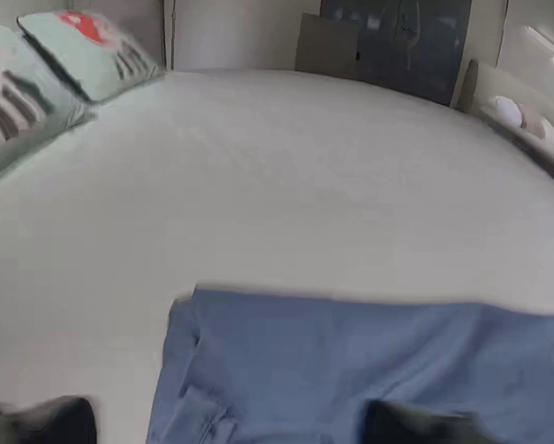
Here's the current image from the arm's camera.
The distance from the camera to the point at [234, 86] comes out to 82.5 centimeters.
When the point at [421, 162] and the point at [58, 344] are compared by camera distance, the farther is the point at [421, 162].
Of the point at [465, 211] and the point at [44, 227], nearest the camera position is the point at [44, 227].
